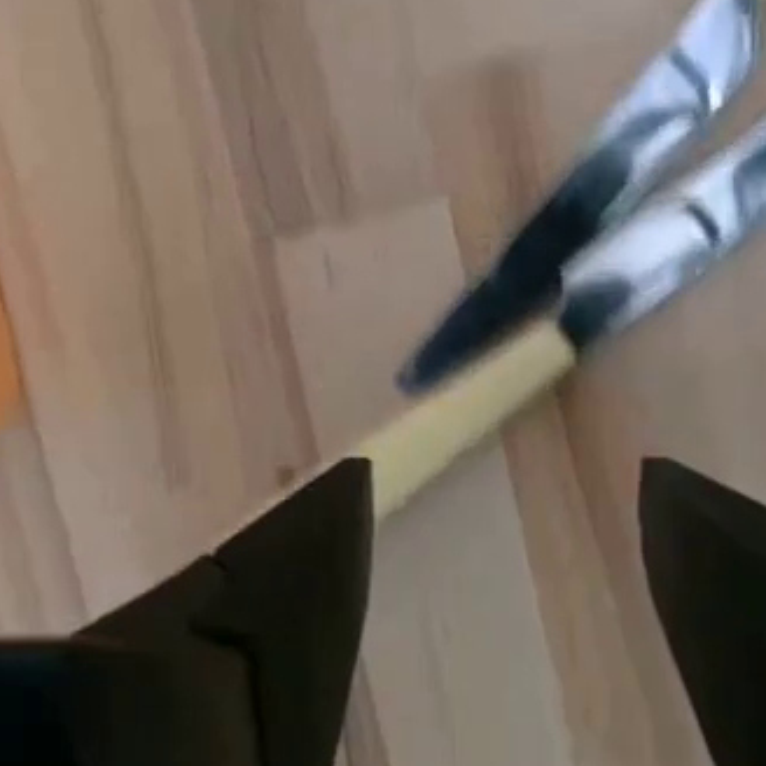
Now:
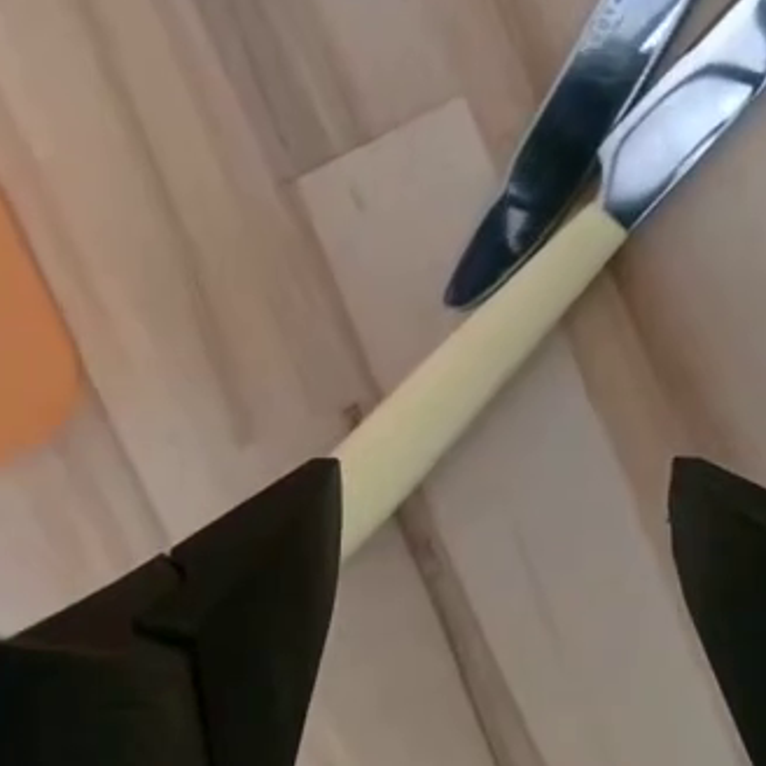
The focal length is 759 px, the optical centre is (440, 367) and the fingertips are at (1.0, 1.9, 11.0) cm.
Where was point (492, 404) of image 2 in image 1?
[423, 492]
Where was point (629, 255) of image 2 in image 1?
[575, 381]
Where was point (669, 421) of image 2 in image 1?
[587, 539]
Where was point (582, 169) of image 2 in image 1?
[547, 287]
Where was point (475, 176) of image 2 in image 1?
[444, 273]
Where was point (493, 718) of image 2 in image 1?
out of view
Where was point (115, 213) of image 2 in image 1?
[87, 240]
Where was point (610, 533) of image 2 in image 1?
[512, 634]
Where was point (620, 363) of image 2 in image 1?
[550, 479]
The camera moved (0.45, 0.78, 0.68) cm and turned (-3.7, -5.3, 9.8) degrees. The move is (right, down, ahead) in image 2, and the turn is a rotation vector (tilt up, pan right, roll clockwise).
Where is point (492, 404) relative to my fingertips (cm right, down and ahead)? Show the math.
In image 1: (423, 492)
Lens distortion: small
With the camera's turn undone = (423, 492) rotated by (3.7, 5.3, -9.8) degrees = (510, 438)
Shift in y = 438 − 404 = 34 px
Pixels from centre = 438 − 367 = 71 px
Depth = (focal length × move down − pixels from centre × move ahead) ÷ shift = (759 × 0.78 − 71 × 0.68) ÷ 34 = (592.02 − 48.28) ÷ 34 = 543.74 ÷ 34 = 16.0 cm
Right of the camera = (x − centre x) × depth ÷ focal length = (492 − 440) × 16.0 ÷ 759 = 1.1 cm
Down from the camera = (y − centre y) × depth ÷ focal length = (404 − 367) × 16.0 ÷ 759 = 0.8 cm
Offset = (right, down, depth) − fingertips = (1.1, 0.8, 16.0) − (1.0, 1.9, 11.0) = (0.1, -1.1, 5.0) cm
Between the fingers? no
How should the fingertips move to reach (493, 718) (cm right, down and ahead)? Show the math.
In image 1: out of view, so can't triangulate
Depth ≈ 18.3 cm
Right of the camera = (x − centre x) × depth ÷ focal length = (493 − 440) × 18.3 ÷ 759 = 1.3 cm
Down from the camera = (y − centre y) × depth ÷ focal length = (718 − 367) × 18.3 ÷ 759 = 8.5 cm
Offset = (right, down, depth) − fingertips = (1.3, 8.5, 18.3) − (1.0, 1.9, 11.0) = (0.3, 6.6, 7.3) cm
Between the fingers? no
